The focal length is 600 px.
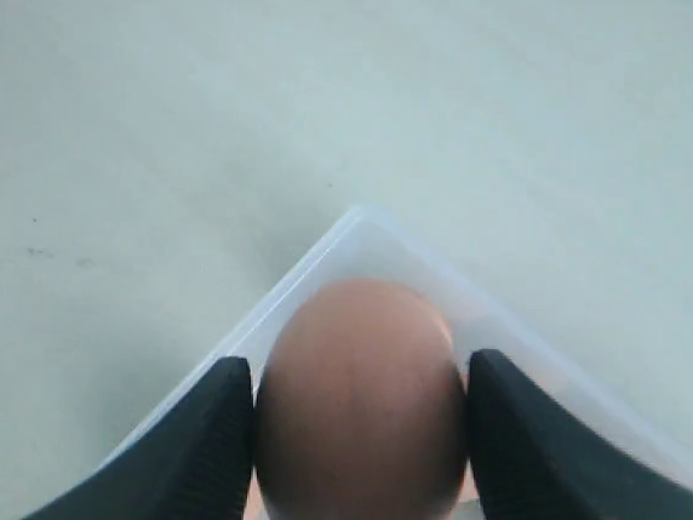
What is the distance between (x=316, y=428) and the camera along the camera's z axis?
0.11m

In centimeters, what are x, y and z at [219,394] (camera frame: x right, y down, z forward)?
(-2.1, 2.2, 10.0)

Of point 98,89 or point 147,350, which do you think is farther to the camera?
point 98,89

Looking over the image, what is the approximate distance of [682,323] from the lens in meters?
0.27

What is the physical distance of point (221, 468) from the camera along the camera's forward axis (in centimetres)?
9.7

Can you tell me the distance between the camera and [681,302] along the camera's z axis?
275 mm

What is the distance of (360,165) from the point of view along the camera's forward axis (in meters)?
0.30

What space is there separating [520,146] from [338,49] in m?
0.11

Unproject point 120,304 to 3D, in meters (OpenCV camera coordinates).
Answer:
(-0.105, 0.021, 0.282)

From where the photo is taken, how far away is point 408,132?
30.4 cm

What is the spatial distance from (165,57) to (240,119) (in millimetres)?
58

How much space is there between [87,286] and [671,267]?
274mm

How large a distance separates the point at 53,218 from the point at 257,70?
12.7 cm

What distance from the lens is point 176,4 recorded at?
1.089 ft

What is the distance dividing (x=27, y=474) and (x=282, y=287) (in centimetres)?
13.2

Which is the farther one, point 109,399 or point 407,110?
point 407,110

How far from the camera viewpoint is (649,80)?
12.18 inches

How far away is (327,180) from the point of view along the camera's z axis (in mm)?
298

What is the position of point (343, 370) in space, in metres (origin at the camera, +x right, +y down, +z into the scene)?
(-0.001, 0.020, 0.112)

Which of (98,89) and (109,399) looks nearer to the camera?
(109,399)
